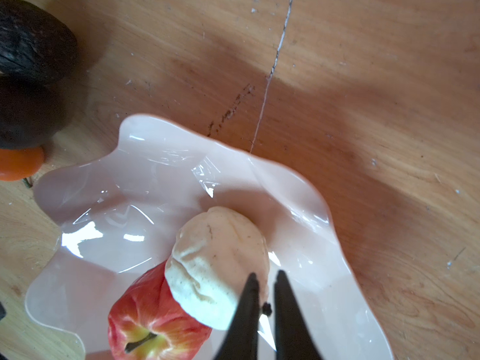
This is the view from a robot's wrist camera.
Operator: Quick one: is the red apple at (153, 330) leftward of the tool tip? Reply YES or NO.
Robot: YES
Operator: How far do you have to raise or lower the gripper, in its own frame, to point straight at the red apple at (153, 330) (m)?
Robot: 0.071 m down
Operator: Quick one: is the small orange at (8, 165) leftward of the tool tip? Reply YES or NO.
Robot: YES
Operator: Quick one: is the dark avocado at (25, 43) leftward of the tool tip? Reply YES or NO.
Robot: YES
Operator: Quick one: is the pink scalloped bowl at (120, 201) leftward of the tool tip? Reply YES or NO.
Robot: YES
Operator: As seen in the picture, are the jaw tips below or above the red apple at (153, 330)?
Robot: above
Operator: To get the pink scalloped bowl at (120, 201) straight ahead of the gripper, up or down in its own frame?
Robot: down
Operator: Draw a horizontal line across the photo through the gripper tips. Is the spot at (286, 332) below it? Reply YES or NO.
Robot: YES
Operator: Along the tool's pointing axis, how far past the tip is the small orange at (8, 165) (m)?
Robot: 0.121 m
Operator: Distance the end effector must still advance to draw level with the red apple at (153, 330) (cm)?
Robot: 1.9 cm
